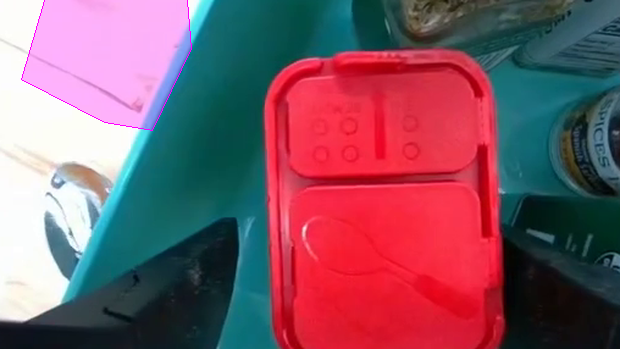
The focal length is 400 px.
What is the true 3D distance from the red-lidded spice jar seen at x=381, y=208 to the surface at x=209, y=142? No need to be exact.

roughly 6 centimeters

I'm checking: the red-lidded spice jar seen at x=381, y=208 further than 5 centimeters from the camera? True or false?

True.

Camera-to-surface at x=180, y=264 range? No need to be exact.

Roughly 8 centimeters from the viewpoint.

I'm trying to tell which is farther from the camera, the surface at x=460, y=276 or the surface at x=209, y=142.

The surface at x=209, y=142 is the farther one.

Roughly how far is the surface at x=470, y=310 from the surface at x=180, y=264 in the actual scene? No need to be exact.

Straight line: 6 centimeters.

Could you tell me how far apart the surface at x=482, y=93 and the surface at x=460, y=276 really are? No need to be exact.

Around 4 centimeters, point to point.

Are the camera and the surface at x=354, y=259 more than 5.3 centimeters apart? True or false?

True.

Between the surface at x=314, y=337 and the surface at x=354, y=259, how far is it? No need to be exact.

The distance is about 2 centimeters.

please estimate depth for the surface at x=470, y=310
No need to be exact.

Its depth is about 8 centimeters.

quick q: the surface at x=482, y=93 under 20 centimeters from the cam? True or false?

True.

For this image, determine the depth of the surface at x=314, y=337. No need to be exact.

Somewhere near 8 centimeters.

